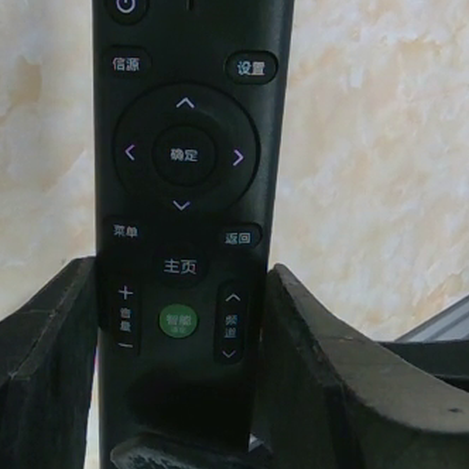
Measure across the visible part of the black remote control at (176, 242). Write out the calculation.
Actual size ~ 3.8 cm
Endpoints: (96, 242), (269, 242)
Apparent size = 269 - 96 = 173 px
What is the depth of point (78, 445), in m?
0.13
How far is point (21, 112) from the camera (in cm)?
26.9
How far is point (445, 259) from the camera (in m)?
0.54
